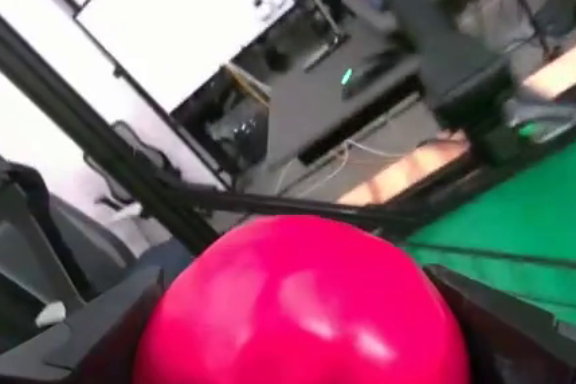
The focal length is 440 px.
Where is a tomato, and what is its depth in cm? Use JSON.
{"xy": [304, 332], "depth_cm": 7.0}
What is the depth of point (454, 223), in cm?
51.3
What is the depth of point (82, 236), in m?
2.323
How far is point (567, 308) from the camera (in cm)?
35.4
